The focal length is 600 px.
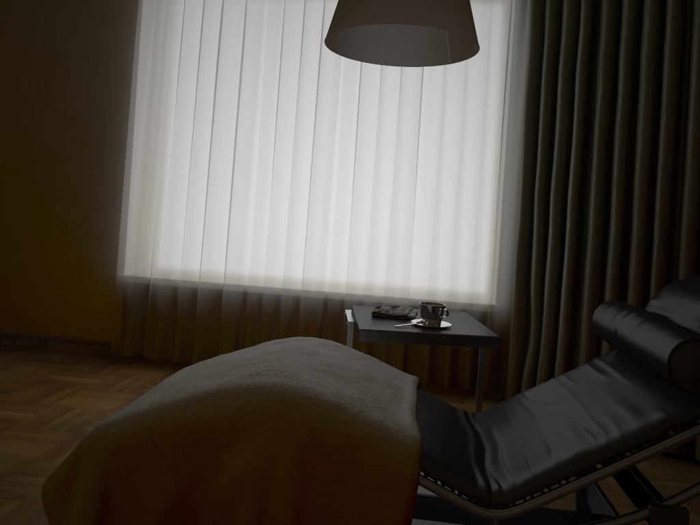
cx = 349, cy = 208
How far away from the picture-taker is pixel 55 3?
11.5 feet

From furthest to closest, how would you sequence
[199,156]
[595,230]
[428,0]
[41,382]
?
[199,156] → [41,382] → [595,230] → [428,0]

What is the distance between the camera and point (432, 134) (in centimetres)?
319

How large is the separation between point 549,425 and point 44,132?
315 centimetres

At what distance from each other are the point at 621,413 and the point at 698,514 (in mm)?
919

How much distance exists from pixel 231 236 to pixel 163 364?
0.83 metres

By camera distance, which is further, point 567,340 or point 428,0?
point 567,340

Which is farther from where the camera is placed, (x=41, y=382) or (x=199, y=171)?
(x=199, y=171)

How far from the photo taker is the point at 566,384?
69.5 inches

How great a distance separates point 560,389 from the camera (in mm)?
1747

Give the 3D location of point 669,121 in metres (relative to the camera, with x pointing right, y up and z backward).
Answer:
(1.32, 0.36, -2.50)

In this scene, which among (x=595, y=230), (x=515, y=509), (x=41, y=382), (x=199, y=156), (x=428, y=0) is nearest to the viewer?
(x=515, y=509)

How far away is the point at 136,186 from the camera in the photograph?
11.0 ft

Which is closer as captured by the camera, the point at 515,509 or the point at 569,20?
the point at 515,509

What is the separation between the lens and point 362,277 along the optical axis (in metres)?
3.22

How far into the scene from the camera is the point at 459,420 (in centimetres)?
177

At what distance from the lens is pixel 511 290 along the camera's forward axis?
10.3ft

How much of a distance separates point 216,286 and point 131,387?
667 millimetres

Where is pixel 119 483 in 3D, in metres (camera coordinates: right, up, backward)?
(-0.54, -0.64, -1.41)

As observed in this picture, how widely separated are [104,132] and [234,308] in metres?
1.27

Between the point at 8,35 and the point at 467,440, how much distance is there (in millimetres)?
3410

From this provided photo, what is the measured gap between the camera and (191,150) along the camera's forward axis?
3.28 meters

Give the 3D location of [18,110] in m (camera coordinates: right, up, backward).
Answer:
(-1.93, 0.57, -3.51)
